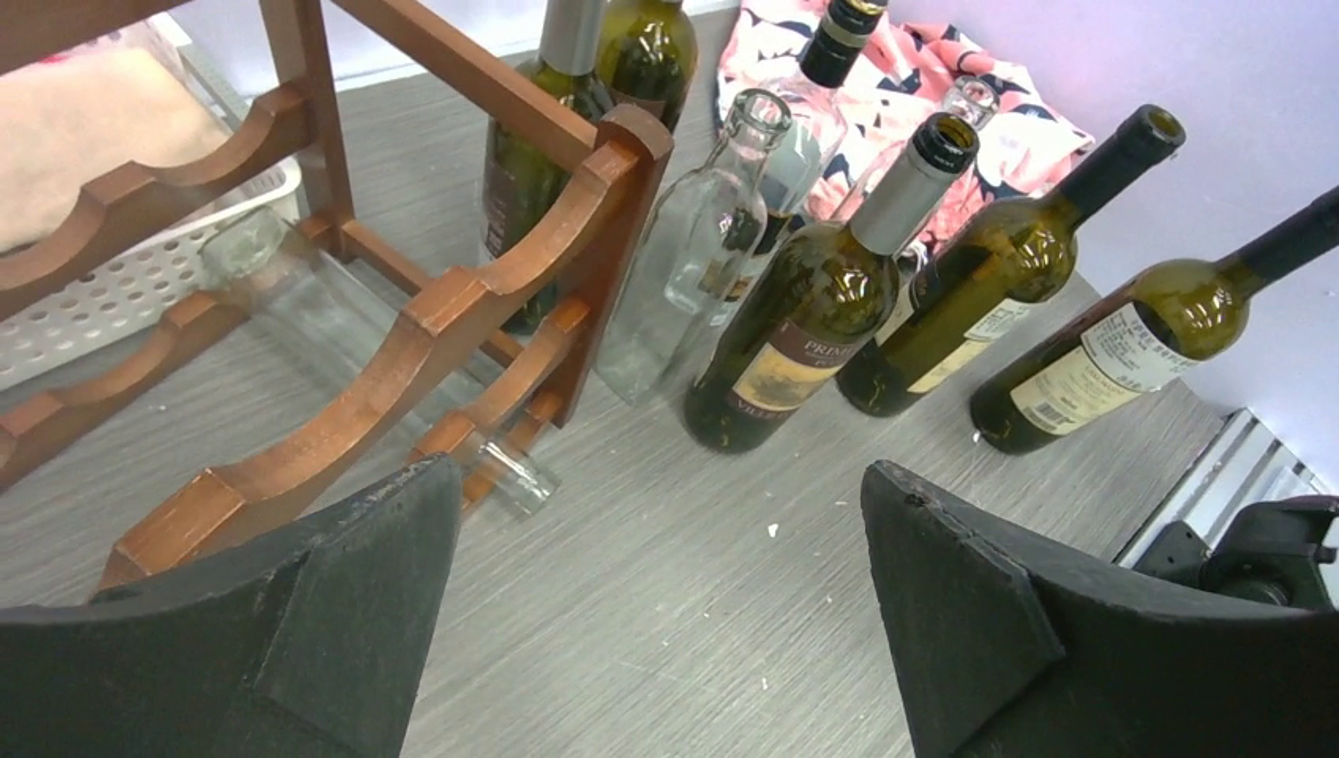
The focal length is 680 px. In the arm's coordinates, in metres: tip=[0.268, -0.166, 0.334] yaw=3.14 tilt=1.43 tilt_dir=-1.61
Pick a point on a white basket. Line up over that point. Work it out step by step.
White basket: pixel (114, 303)
Where the gripper would land: (528, 679)
Gap right in the picture ≈ -0.273 m
Gap up in the picture ≈ 0.193 m
Picture right, in the arm's axes = (cos(yaw), sin(yaw)) = (cos(3.14), sin(3.14)) = (-1.000, 0.002)
Picture up, in the arm's axes = (-sin(yaw), cos(yaw)) = (-0.002, -1.000)
Move = gap right × picture right + gap up × picture up = -0.273 × (-1.000, 0.002) + 0.193 × (-0.002, -1.000) = (0.273, -0.194) m
Goal = tip + move = (0.268, -0.166) + (0.273, -0.194) = (0.541, -0.360) m
Distance to move = √(0.273² + (-0.194)²) = 0.335 m
Lined up to begin with (within 0.02 m)? 0.335 ≥ 0.02, so no
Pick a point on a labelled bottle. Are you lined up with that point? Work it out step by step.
Labelled bottle: pixel (815, 308)
Where the gripper would land: (528, 679)
Gap right in the picture ≈ 0.120 m
Gap up in the picture ≈ 0.164 m
Picture right, in the arm's axes = (cos(yaw), sin(yaw)) = (cos(3.14), sin(3.14)) = (-1.000, 0.002)
Picture up, in the arm's axes = (-sin(yaw), cos(yaw)) = (-0.002, -1.000)
Move = gap right × picture right + gap up × picture up = 0.120 × (-1.000, 0.002) + 0.164 × (-0.002, -1.000) = (-0.120, -0.164) m
Goal = tip + move = (0.268, -0.166) + (-0.120, -0.164) = (0.148, -0.330) m
Distance to move = √((-0.120)² + (-0.164)²) = 0.203 m
Lined up (within 0.02 m)? 0.203 ≥ 0.02, so no
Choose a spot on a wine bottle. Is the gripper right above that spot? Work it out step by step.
Wine bottle: pixel (1001, 269)
Where the gripper would land: (528, 679)
Gap right in the picture ≈ 0.254 m
Gap up in the picture ≈ 0.221 m
Picture right, in the arm's axes = (cos(yaw), sin(yaw)) = (cos(3.14), sin(3.14)) = (-1.000, 0.002)
Picture up, in the arm's axes = (-sin(yaw), cos(yaw)) = (-0.002, -1.000)
Move = gap right × picture right + gap up × picture up = 0.254 × (-1.000, 0.002) + 0.221 × (-0.002, -1.000) = (-0.254, -0.220) m
Goal = tip + move = (0.268, -0.166) + (-0.254, -0.220) = (0.014, -0.386) m
Distance to move = √((-0.254)² + (-0.220)²) = 0.336 m
Lined up (within 0.02 m)? 0.336 ≥ 0.02, so no
